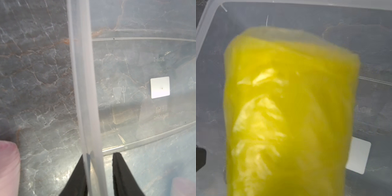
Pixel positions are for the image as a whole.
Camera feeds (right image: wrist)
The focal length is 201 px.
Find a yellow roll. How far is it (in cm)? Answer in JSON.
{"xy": [289, 133], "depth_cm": 6.0}
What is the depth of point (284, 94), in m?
0.060
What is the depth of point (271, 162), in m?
0.060
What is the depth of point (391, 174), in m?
0.189
